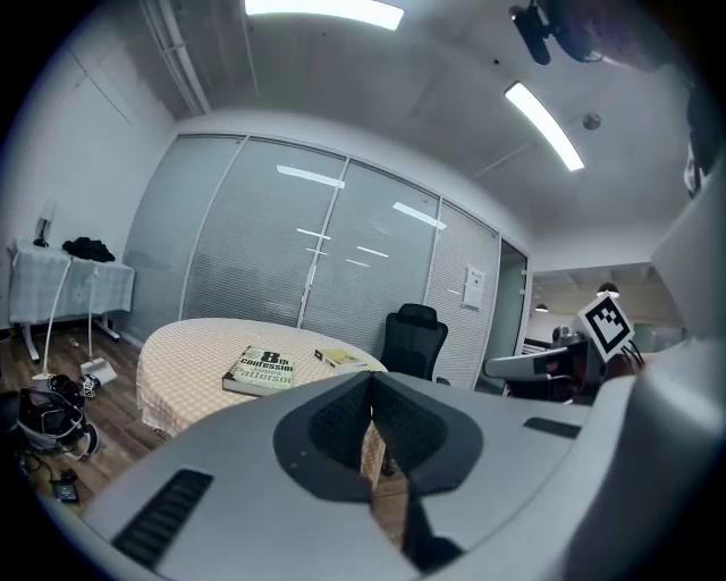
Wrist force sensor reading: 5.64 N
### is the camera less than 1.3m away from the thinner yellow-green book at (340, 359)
yes

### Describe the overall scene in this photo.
A wide fisheye view shows an office-like room with glass partition walls, a wooden-look floor and bright ceiling lights. A table with a checked cloth holds books, with a black office chair behind it and another cloth-covered table off to the left. The grey and black gripper fills the foreground, and a black-and-white square marker is visible on the right.

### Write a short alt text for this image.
Fisheye view over a gripper toward books on a checked tablecloth in a room with glass partitions.

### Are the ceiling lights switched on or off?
Switched on

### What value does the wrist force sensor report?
The wrist force sensor reports 5.64 N.

